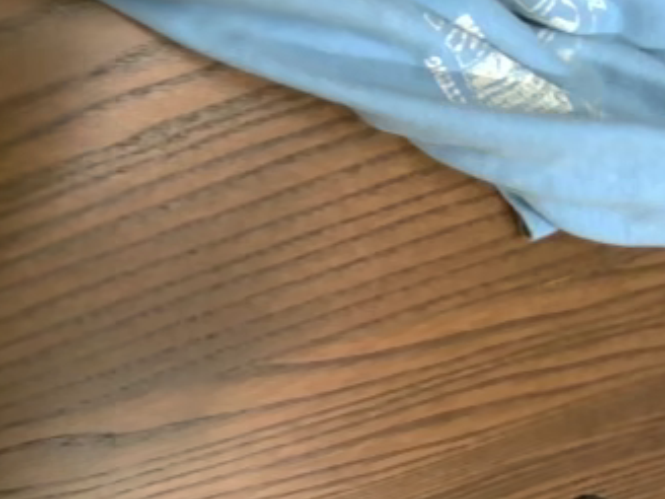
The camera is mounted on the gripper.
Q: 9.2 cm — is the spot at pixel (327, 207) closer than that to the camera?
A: nope
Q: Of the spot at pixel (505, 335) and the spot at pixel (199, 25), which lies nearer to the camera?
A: the spot at pixel (199, 25)
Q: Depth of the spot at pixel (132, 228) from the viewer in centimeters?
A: 18.4 cm
